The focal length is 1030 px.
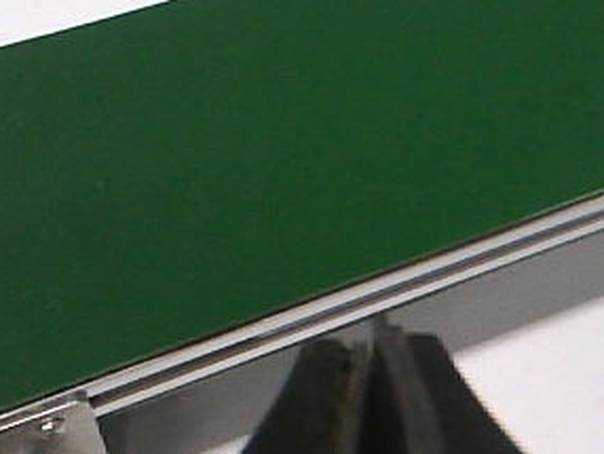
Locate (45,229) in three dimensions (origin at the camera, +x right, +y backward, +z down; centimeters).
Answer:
(-8.3, -34.3, 0.0)

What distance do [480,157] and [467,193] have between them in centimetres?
1.6

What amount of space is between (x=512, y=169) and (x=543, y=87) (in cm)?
4.1

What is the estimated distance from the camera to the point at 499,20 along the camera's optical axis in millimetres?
390

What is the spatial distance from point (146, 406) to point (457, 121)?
149 millimetres

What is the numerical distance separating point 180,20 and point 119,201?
0.09 meters

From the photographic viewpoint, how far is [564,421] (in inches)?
14.44

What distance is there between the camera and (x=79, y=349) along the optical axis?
31.6cm

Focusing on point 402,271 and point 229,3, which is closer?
point 402,271

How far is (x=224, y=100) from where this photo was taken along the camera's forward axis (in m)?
0.37

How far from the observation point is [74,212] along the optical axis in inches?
13.62

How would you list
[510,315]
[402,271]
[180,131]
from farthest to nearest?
[510,315], [180,131], [402,271]

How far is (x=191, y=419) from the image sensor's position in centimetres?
37.5

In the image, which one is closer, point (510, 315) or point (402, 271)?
point (402, 271)

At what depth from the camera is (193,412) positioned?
1.234ft

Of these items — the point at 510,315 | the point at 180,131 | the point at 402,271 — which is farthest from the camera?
the point at 510,315

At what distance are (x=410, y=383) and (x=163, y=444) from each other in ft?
0.90

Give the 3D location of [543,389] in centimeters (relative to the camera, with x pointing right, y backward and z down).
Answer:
(8.7, -37.4, 5.9)

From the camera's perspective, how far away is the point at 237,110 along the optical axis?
14.55 inches

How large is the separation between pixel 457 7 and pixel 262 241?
13.0 centimetres

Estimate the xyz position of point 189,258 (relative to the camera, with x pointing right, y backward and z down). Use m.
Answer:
(-0.036, -0.333, 0.010)

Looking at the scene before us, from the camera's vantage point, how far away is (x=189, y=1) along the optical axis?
0.40 meters

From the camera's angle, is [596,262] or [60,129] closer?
[60,129]
